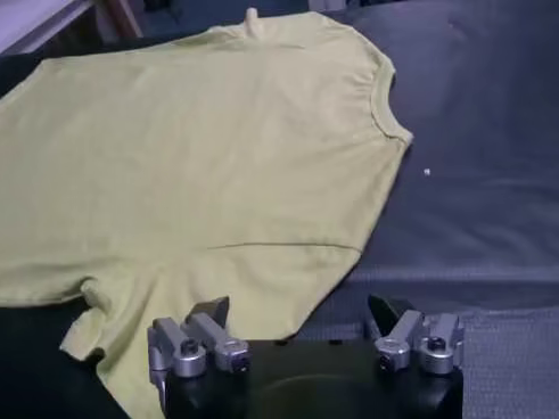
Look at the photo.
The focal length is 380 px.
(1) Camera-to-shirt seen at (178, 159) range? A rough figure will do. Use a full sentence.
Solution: The distance between the lens and the shirt seen at (178, 159) is 35 cm.
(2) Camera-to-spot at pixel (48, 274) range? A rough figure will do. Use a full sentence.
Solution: The distance between the lens and the spot at pixel (48, 274) is 29 cm.
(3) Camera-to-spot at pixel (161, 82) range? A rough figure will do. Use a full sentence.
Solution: The distance between the lens and the spot at pixel (161, 82) is 45 cm.
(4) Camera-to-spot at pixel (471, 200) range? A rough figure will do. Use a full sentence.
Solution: The distance between the lens and the spot at pixel (471, 200) is 26 cm.
